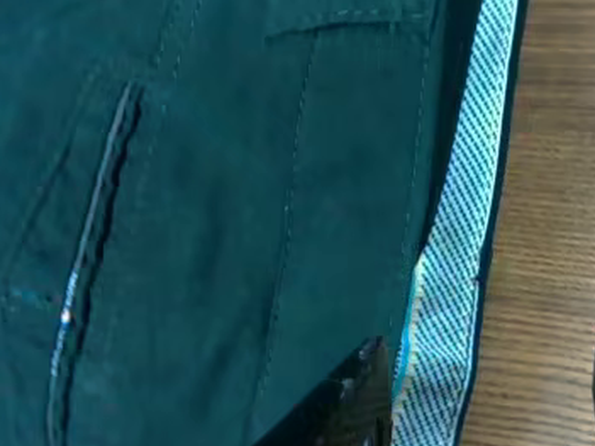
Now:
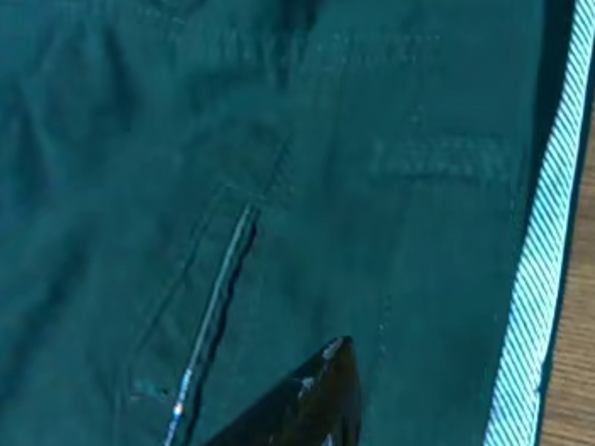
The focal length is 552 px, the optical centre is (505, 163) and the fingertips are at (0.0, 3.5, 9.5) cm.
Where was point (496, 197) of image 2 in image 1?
[407, 41]
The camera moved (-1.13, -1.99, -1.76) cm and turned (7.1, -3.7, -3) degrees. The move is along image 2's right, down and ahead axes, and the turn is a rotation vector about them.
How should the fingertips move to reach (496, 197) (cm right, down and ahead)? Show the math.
Match in image 1: (407, 41)
Lens distortion: small
Corrected for the turn = (407, 41) rotated by (-7.1, 3.7, 3) degrees = (450, 108)
Parallax in y = 108 - 197 = -89 px
Pixels from centre = 108 - 163 = -55 px
Depth = (focal length · move down - pixels from centre · move ahead) / parallax = (552 · (-1.99) - (-55) · (-1.76)) / (-89) = (-1098.48 - 96.8) / (-89) = -1195.28 / (-89) = 13.4 cm
Right of the camera = (x - centre x) · depth / focal length = (496 - 505) · 13.4 / 552 = -0.2 cm
Down from the camera = (y - centre y) · depth / focal length = (197 - 163) · 13.4 / 552 = 0.8 cm
From the fingertips = (right, down, depth) - fingertips = (-0.2, 0.8, 13.4) - (0.0, 3.5, 9.5) = (-0.2, -2.7, 3.9) cm
If I closed now, would that point be between the fingertips? no
